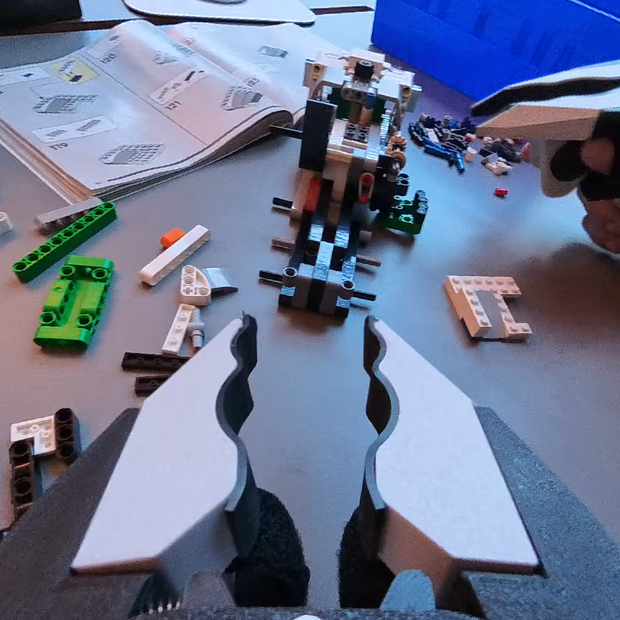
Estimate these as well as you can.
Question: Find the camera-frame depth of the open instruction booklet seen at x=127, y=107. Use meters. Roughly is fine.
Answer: 0.34 meters

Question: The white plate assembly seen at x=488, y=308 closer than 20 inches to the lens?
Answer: Yes

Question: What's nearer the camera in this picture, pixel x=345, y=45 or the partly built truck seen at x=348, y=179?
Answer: The partly built truck seen at x=348, y=179

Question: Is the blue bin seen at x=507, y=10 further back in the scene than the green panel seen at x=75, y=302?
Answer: Yes

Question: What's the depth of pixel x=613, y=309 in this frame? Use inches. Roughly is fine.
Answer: 11 inches

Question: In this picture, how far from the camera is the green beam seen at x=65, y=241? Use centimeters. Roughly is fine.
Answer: 23 centimeters

